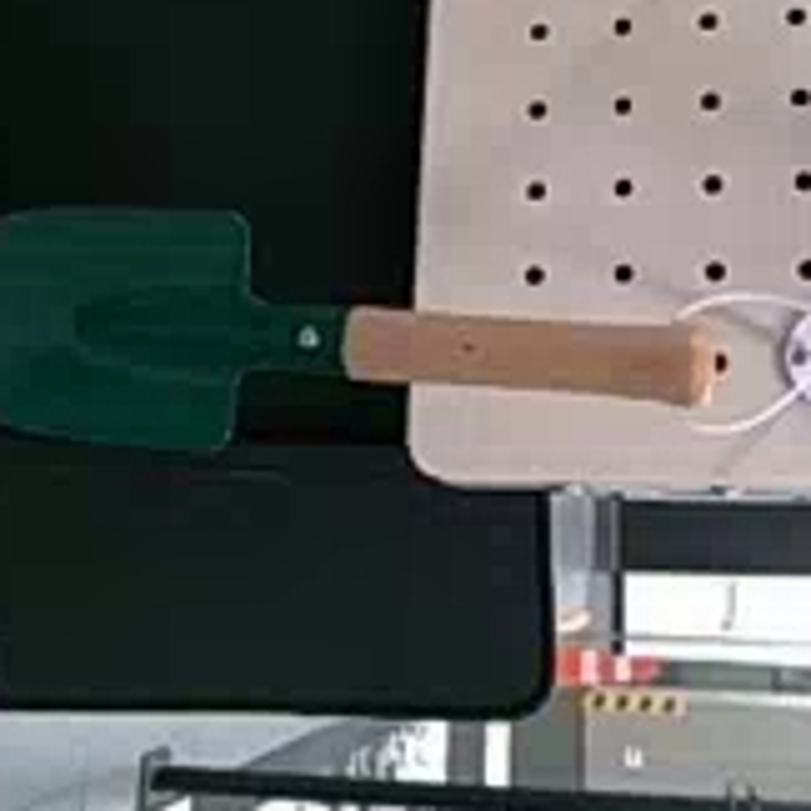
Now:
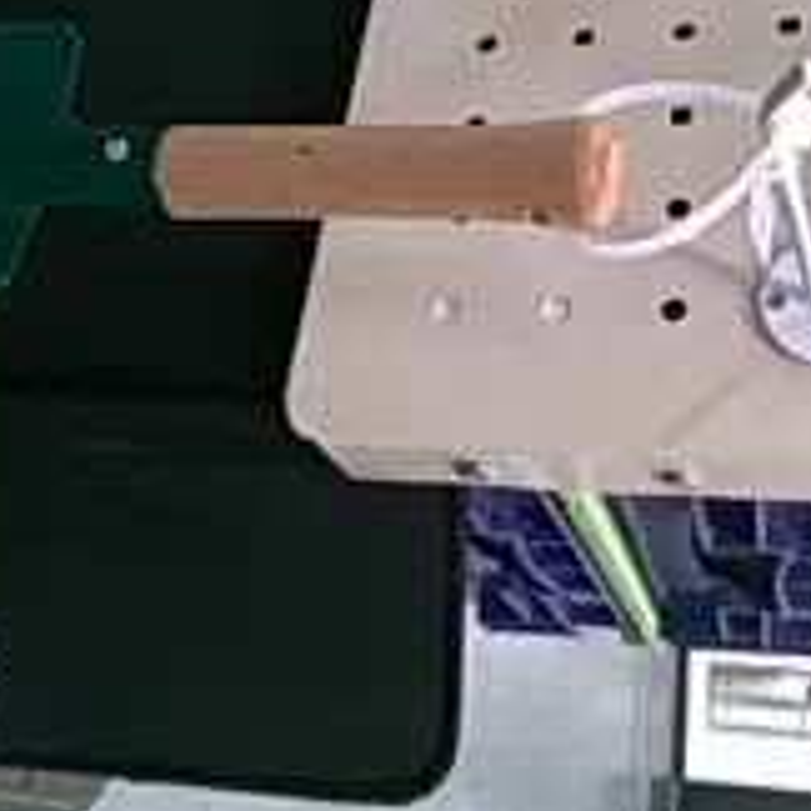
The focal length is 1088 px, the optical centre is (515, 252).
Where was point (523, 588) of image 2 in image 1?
hidden
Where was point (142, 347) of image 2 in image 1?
[262, 382]
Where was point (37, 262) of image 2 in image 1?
hidden
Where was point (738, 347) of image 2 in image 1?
[770, 395]
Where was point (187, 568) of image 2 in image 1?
[324, 555]
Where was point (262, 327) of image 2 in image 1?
hidden
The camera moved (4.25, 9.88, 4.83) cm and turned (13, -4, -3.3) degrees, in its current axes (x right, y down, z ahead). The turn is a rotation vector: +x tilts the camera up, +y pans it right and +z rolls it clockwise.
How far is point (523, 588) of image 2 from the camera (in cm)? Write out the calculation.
Match in image 1: hidden, so can't triangulate
Depth ≈ 50.8 cm
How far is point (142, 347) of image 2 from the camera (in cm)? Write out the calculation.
Match in image 1: (262, 382)
Lens distortion: small
With the camera's turn undone = (262, 382) rotated by (-13, 4, 3.3) degrees = (315, 626)
Disparity in y = 626 - 347 = 279 px
Pixels from centre = 626 - 252 = 374 px
Depth = (focal length · move down - pixels from centre · move ahead) / disparity = (1088 · 9.88 - 374 · 4.83) / 279 = (10749.44 - 1806.42) / 279 = 8943.02 / 279 = 32.1 cm
